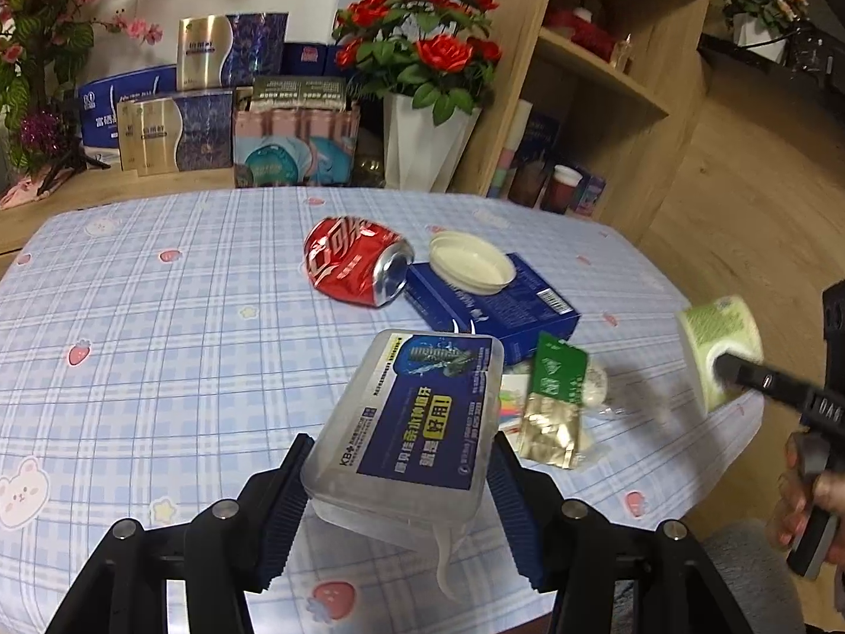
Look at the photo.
**Which is farther away in this picture, the blue label or the dark blue carton? Answer in a sentence.**
I think the dark blue carton.

**dist the blue label at pixel (412, 419) to the crushed red cola can at pixel (355, 261)? Tell me briefly.**
260 mm or so.

**What's the distance to the white lid from the camera position? Tell me briefly.**
Around 371 mm.

**Which one's nearer, the checked tablecloth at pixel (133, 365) or the crushed red cola can? Tell me briefly.**
The checked tablecloth.

**The white lid at pixel (470, 261) to the dark blue carton at pixel (495, 306), how far? Tell me briefly.**
Around 68 mm, point to point.

**Width of the crushed red cola can please. Tell me briefly.**
roughly 107 mm

